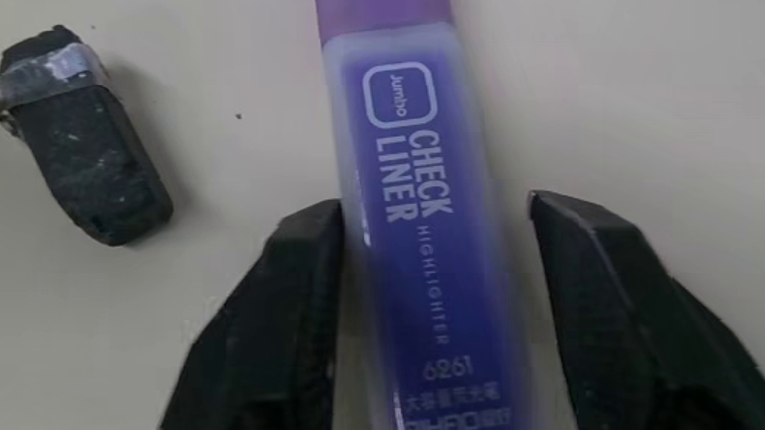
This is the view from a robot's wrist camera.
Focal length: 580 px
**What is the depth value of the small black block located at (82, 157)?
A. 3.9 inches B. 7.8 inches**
A

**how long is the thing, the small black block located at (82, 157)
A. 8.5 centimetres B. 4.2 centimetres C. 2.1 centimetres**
B

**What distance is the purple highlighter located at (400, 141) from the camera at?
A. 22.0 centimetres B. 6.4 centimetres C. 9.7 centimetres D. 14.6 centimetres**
C

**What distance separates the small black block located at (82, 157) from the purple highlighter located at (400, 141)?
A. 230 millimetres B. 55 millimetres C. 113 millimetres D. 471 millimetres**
B

